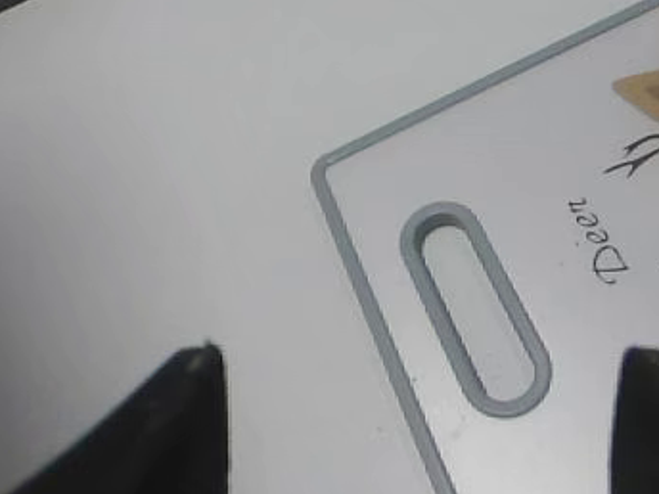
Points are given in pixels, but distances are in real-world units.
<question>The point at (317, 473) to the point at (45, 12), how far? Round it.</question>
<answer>35 cm</answer>
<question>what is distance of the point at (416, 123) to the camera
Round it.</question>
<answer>47 cm</answer>
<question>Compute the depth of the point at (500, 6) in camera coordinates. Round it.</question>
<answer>50 cm</answer>
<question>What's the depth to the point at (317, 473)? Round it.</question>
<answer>41 cm</answer>
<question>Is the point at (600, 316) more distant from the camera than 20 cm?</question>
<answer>Yes</answer>
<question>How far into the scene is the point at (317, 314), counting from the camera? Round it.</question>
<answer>45 cm</answer>
